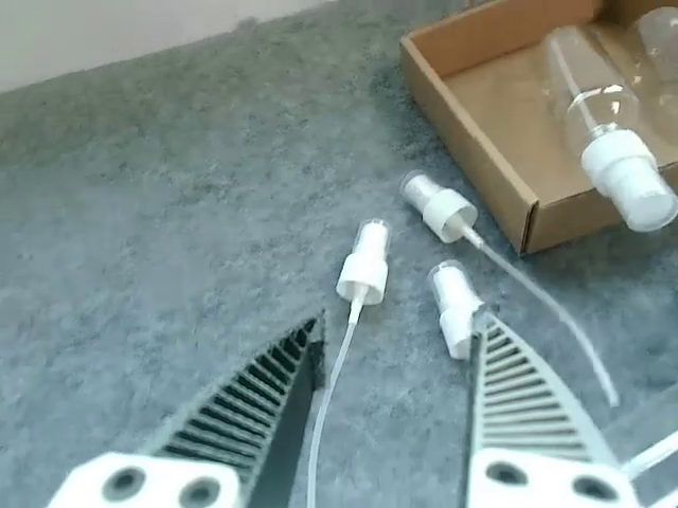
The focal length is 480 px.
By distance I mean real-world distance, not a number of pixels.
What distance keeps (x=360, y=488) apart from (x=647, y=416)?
114mm

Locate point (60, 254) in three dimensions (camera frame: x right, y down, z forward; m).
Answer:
(-0.175, 0.002, 0.305)

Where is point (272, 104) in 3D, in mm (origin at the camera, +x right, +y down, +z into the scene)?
(-48, -111, 361)

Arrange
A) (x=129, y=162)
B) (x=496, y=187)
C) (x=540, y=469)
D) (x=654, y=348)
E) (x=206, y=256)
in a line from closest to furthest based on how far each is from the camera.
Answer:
1. (x=540, y=469)
2. (x=654, y=348)
3. (x=496, y=187)
4. (x=206, y=256)
5. (x=129, y=162)

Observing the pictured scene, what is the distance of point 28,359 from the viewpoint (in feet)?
0.854

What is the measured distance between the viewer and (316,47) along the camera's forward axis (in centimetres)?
39.8

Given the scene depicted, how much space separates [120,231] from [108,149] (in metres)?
0.093

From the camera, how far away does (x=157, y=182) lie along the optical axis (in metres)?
0.331

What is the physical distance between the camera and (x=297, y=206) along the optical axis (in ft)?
0.956

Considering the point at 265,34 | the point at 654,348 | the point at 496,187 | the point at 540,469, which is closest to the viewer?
the point at 540,469

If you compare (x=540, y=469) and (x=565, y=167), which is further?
(x=565, y=167)

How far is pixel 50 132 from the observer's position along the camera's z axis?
395 mm

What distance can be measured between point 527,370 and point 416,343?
0.124m

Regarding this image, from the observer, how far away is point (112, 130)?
0.378 meters

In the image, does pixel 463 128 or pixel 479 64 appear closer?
pixel 463 128

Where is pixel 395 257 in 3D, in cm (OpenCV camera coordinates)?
(3.1, 0.3, 25.3)

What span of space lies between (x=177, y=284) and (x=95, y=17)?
296 mm

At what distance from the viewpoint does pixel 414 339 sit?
0.736 ft

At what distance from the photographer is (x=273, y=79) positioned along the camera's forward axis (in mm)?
380

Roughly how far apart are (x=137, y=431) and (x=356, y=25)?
348mm

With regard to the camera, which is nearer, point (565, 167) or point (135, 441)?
point (135, 441)

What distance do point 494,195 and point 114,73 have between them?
1.192ft

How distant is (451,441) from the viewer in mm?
195
